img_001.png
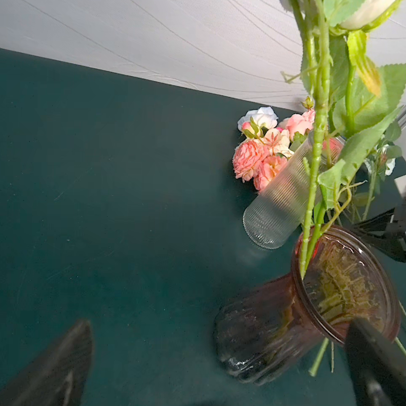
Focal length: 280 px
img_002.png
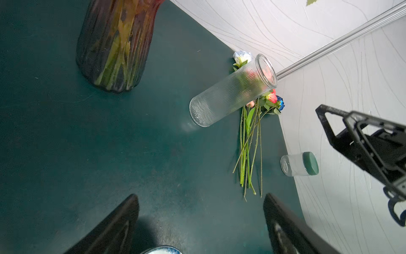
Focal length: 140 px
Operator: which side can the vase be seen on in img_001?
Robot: Right.
